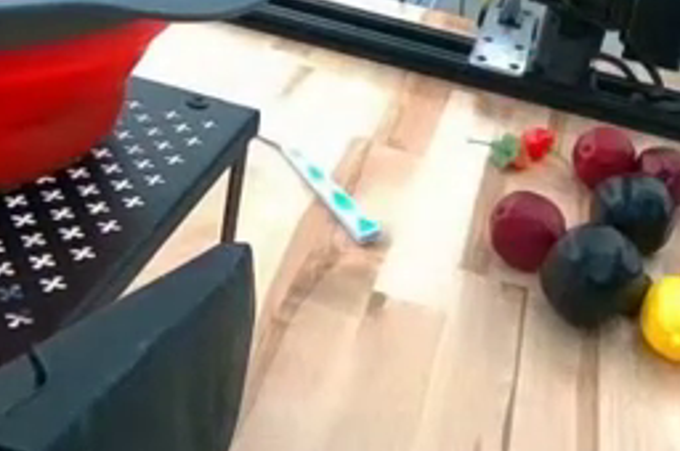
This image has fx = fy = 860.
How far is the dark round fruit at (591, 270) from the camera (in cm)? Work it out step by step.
Actual span ≈ 4.8 cm
Endpoints: (578, 230), (607, 318)
Span in the image = sqrt((607 - 578)^2 + (318 - 230)^2) = 93 px
Depth = focal length * actual span / span in the image = 860 * 4.8 / 93 = 44.4 cm
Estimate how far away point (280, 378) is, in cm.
37.0
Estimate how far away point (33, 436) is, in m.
0.060
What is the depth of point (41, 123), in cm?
24.3
